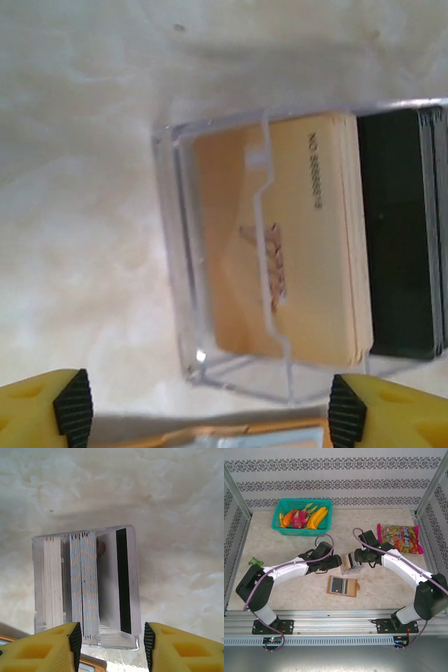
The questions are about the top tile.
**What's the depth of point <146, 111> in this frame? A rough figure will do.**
About 17 centimeters

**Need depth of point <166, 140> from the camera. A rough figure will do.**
About 18 centimeters

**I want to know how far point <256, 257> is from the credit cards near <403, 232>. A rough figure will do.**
About 5 centimeters

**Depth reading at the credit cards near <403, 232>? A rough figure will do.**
About 16 centimeters

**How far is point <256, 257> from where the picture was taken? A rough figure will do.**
About 17 centimeters

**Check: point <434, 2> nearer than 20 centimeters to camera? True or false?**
False

